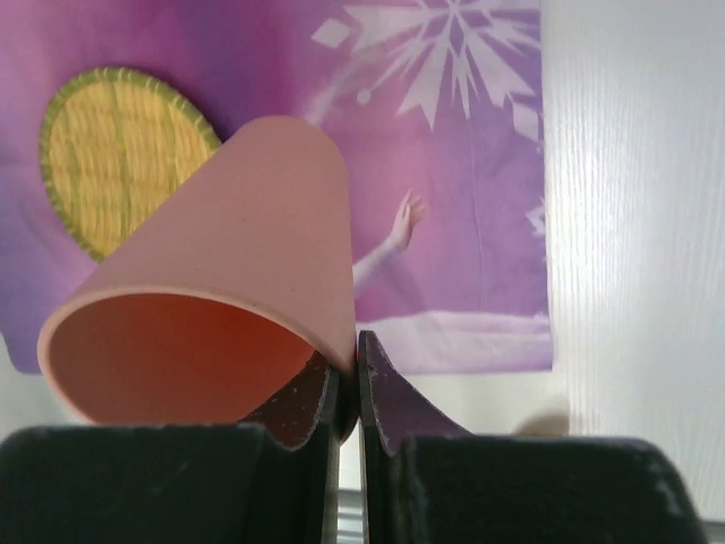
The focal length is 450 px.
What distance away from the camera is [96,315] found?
0.129 meters

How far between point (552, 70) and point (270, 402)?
0.900 feet

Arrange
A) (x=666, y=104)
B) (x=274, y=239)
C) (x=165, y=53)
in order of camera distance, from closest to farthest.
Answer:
(x=274, y=239) < (x=666, y=104) < (x=165, y=53)

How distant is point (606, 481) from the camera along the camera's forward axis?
32mm

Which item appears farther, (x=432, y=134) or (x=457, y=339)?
(x=457, y=339)

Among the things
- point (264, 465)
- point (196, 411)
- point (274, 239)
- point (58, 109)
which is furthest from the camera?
point (58, 109)

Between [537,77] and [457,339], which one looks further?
[457,339]

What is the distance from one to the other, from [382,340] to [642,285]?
0.203 metres

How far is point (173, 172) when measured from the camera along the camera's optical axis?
0.355 meters

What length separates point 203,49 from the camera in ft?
1.022

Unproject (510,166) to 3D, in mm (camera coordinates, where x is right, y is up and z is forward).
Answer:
(100, 75, 300)

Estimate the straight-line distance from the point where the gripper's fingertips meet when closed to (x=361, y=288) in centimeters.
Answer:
21.9

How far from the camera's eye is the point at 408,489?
1.28 inches

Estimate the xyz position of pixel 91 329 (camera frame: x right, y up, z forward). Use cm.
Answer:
(-7.8, -1.5, 12.7)

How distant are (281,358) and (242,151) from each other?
81 mm

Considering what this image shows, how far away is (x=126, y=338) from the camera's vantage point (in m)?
0.142

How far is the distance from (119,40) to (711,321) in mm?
477

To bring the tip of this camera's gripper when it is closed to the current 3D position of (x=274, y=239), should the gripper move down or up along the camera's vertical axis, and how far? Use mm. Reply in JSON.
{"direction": "up", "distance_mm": 30}

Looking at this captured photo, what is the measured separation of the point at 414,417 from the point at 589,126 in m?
0.271

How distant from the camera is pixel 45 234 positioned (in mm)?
419

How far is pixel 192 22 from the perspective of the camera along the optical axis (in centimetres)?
30.5

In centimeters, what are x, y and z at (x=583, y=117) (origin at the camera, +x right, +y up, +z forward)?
(14.0, 10.0, 27.9)

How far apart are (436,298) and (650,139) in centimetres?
17.9

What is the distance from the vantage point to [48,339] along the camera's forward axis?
0.360 feet

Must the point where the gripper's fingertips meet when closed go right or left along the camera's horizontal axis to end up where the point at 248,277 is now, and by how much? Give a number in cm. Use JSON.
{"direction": "left", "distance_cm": 2.4}

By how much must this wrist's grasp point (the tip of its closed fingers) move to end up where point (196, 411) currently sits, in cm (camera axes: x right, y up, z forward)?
(-5.3, -2.6, 0.1)
